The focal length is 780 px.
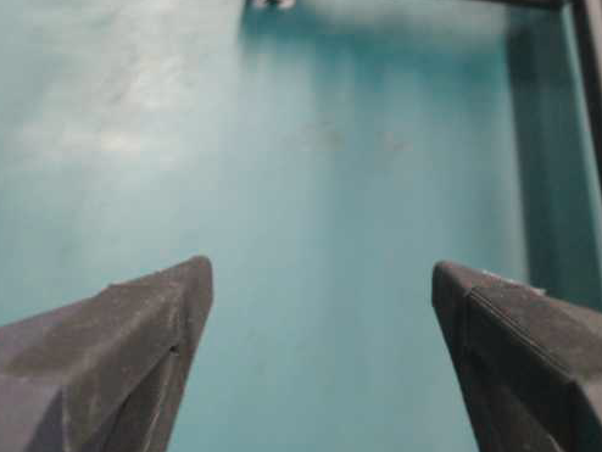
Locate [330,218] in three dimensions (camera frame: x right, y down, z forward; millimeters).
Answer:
(12, -3, 320)

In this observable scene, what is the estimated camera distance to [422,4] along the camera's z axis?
0.41 meters

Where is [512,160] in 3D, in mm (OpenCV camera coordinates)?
(94, -29, 347)

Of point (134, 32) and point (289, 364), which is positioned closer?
point (289, 364)

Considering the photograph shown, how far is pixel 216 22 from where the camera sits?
0.39 meters

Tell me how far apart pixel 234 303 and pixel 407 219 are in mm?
82

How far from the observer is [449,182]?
337 mm

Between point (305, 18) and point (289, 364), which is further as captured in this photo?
point (305, 18)

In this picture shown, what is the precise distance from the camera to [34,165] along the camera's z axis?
1.066ft

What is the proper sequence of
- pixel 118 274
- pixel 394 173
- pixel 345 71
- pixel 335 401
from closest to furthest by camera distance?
pixel 335 401 < pixel 118 274 < pixel 394 173 < pixel 345 71

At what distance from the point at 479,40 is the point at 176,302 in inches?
11.73

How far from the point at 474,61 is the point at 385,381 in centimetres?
18.1

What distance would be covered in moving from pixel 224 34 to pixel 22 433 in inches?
12.36

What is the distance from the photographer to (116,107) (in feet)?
1.14

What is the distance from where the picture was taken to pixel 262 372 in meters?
0.28

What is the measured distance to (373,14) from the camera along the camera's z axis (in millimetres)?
398

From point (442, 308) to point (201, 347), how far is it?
0.15 metres

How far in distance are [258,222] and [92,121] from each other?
9.1 cm

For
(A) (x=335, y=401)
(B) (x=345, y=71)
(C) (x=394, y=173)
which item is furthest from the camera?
(B) (x=345, y=71)

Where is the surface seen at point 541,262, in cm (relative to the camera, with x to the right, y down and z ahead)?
(9.8, 1.5, 31.4)

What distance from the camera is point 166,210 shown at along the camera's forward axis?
0.32m

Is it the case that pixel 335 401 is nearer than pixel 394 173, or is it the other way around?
pixel 335 401

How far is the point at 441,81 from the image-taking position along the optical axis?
373 millimetres
